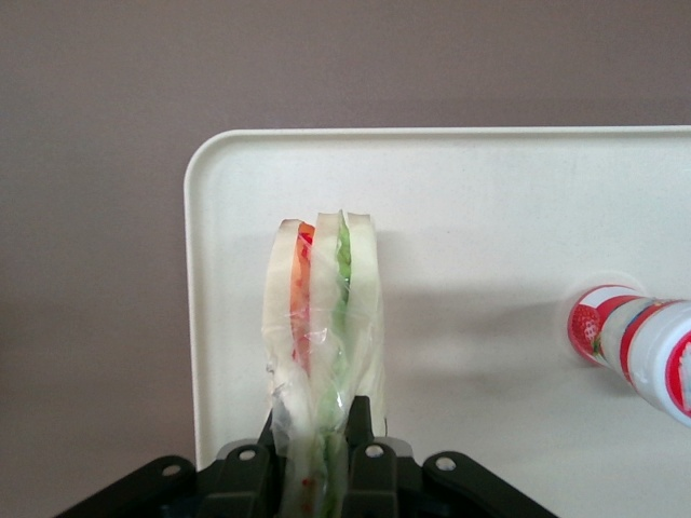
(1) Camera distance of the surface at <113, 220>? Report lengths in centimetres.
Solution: roughly 26.2 centimetres
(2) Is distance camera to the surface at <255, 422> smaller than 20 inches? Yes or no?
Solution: yes
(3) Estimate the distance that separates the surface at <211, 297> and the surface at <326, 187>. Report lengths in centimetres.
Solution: roughly 9.9 centimetres
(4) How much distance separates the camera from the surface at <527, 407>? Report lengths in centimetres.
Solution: roughly 26.2 centimetres
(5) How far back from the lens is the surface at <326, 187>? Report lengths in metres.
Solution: roughly 0.253 metres
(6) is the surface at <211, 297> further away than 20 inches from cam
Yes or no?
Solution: no
